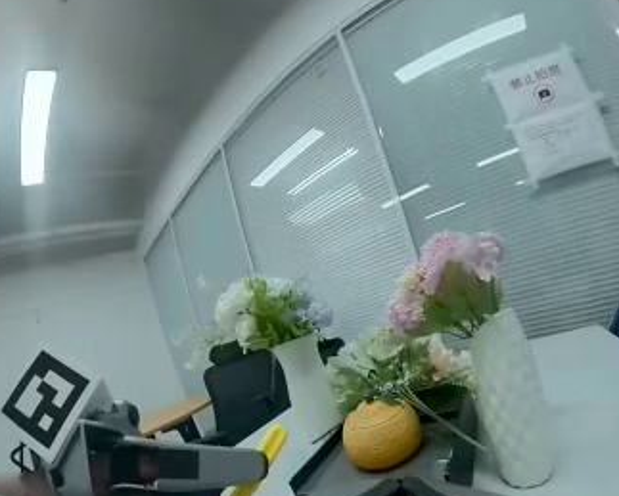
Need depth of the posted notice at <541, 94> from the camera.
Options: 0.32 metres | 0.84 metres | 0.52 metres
0.84 metres
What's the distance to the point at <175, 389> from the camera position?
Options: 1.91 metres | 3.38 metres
3.38 metres
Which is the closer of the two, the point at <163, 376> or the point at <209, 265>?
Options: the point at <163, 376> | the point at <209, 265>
the point at <209, 265>
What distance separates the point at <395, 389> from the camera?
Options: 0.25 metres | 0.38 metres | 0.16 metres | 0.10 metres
0.38 metres
